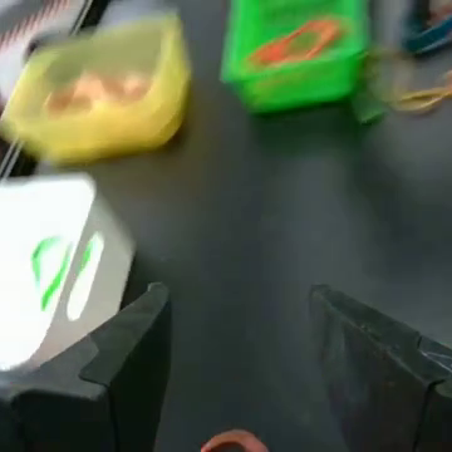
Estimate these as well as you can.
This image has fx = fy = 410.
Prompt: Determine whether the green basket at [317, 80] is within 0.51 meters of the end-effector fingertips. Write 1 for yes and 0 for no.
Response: 1

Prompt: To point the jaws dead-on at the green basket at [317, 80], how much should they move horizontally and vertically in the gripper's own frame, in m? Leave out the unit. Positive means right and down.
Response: (0.085, -0.057)

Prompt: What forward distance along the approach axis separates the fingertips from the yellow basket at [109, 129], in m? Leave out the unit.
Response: 0.320

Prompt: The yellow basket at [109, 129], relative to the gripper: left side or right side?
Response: left

